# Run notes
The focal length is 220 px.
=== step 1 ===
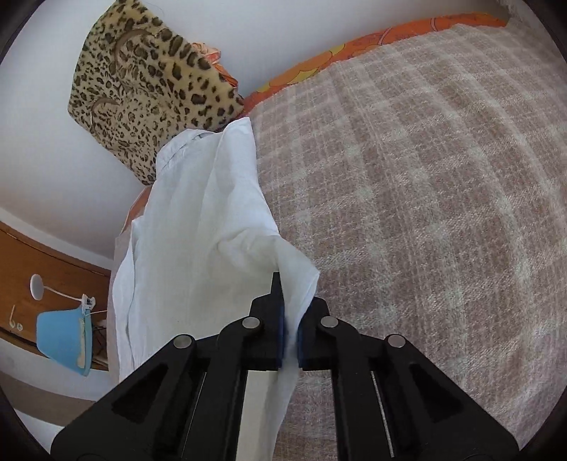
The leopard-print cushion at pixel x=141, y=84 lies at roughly 259 millimetres from the camera.
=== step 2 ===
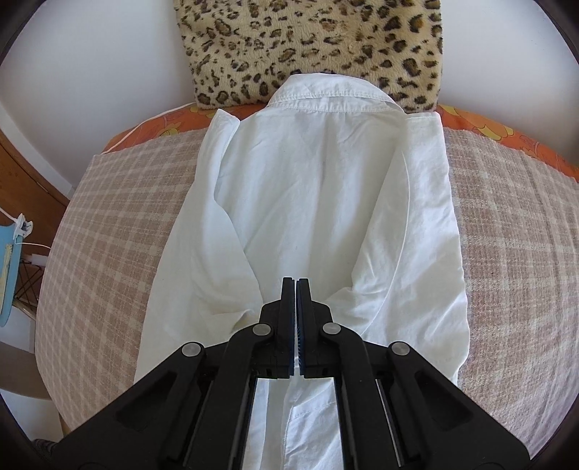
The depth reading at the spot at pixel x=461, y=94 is 242 millimetres.
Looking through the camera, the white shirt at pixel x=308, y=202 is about 171 millimetres away.
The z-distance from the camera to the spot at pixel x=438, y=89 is 192 millimetres.
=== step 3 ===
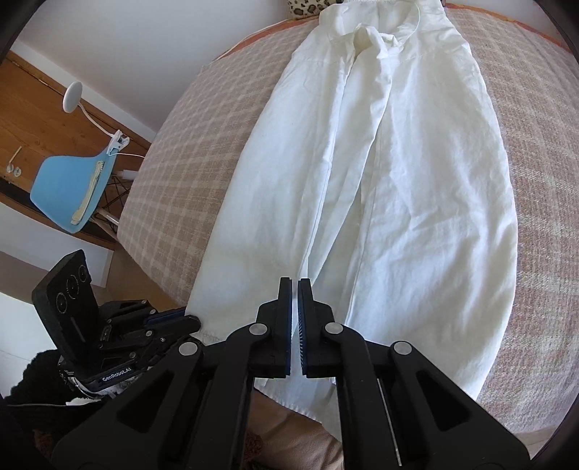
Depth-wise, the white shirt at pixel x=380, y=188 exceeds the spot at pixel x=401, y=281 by 25 millimetres.
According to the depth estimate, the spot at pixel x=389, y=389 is 59 millimetres from the camera.
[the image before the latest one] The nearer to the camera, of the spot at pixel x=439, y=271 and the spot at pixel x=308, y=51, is the spot at pixel x=439, y=271.
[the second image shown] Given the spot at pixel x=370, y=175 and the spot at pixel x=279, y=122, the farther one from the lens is the spot at pixel x=279, y=122.
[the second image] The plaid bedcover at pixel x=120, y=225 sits 228 millimetres from the camera.
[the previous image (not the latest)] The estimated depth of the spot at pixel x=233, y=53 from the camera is 231 millimetres.
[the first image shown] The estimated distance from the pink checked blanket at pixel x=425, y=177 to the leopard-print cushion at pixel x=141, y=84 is 418 millimetres.
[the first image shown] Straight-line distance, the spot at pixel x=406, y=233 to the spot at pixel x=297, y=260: 65 millimetres.
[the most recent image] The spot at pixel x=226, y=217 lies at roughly 189 millimetres from the camera.
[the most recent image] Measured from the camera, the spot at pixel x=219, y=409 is 42 millimetres away.
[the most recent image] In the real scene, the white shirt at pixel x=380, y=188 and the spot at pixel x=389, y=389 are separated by 118 millimetres, point to point.
